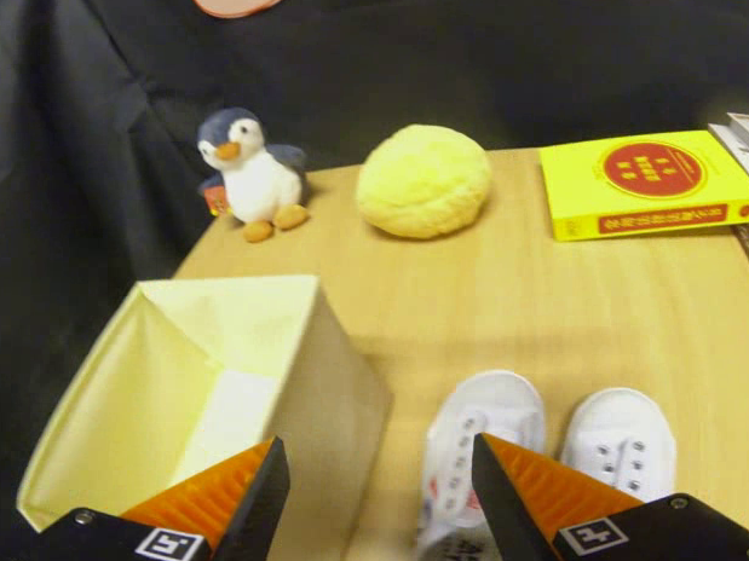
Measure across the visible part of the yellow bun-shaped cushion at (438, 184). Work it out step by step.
True size ≈ 14.6 cm
Edges: (360, 169), (486, 194)
Size in the image = √((486 - 360)² + (194 - 169)²) = 128 px
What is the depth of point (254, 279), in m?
0.24
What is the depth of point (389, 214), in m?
0.44
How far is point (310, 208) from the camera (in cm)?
59.5
